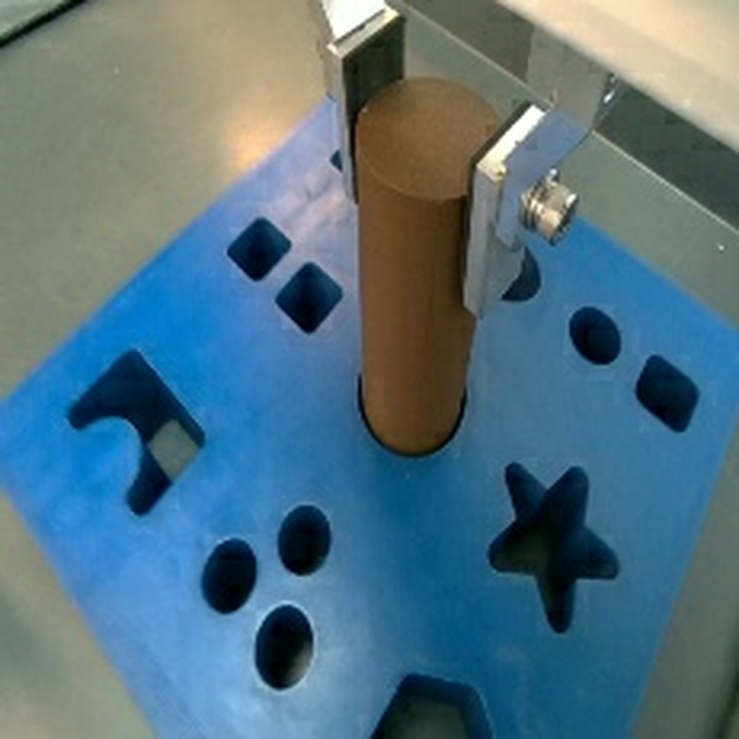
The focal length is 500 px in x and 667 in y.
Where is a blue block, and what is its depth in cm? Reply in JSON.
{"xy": [398, 587], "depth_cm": 16.8}
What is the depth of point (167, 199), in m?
0.308
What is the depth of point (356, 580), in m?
0.168
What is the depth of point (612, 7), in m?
0.072
